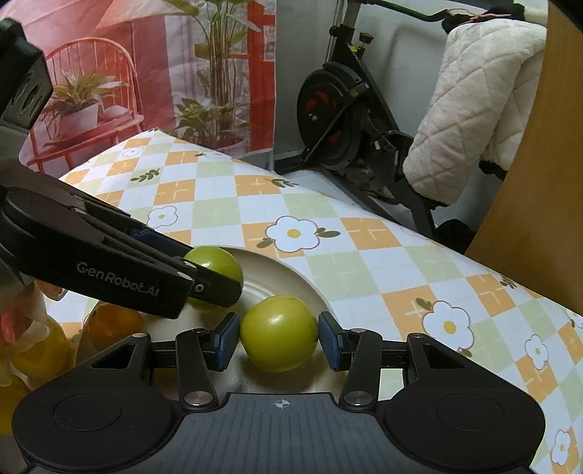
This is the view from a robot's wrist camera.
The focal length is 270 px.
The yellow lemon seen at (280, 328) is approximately 1.6 inches in width.
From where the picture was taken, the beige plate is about 8.5 inches away.
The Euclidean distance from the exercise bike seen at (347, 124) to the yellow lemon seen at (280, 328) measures 41.1 inches.
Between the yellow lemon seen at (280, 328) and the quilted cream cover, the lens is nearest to the yellow lemon.
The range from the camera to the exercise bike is 38.3 inches.
